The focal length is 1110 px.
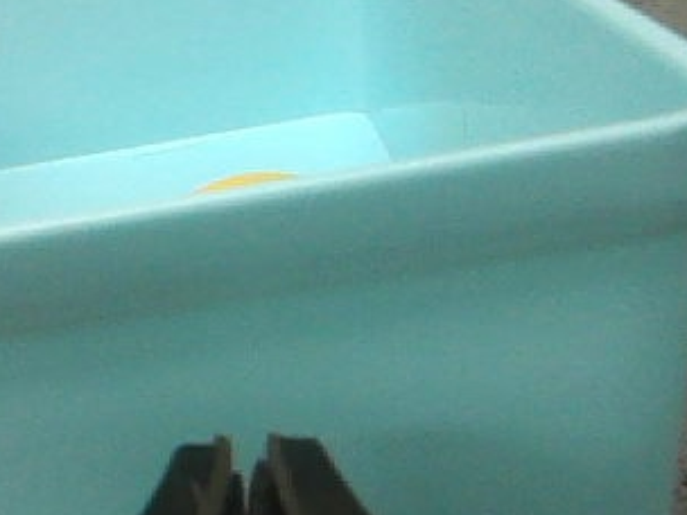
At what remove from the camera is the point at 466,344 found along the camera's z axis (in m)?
0.144

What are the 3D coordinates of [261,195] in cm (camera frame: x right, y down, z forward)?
(-1.0, -0.7, 12.9)

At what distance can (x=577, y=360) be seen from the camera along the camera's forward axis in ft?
0.484

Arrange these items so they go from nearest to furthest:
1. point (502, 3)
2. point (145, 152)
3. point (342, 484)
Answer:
point (342, 484) → point (502, 3) → point (145, 152)

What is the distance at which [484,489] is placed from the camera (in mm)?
157

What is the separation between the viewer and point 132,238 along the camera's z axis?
12.8cm

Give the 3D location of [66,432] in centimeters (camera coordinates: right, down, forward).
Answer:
(-3.6, 2.3, 14.1)

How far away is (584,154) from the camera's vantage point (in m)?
0.132

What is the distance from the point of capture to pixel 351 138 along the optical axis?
421 millimetres

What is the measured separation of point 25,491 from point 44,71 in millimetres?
303

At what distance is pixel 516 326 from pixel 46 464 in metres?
0.064

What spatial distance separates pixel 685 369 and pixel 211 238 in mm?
67

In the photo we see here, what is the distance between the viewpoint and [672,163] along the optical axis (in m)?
0.135

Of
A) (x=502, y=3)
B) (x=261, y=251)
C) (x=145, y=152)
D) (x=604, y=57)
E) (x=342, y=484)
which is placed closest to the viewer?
(x=342, y=484)

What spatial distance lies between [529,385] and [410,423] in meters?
0.016

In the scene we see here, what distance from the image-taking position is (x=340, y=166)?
1.307 ft

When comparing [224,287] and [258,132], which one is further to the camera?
[258,132]

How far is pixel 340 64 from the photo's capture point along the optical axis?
437mm

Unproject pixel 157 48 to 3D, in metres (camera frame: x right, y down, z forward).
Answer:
(-0.072, -0.081, 0.423)

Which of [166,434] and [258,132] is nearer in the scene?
[166,434]

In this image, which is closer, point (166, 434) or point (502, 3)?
point (166, 434)

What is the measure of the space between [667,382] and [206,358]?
61mm
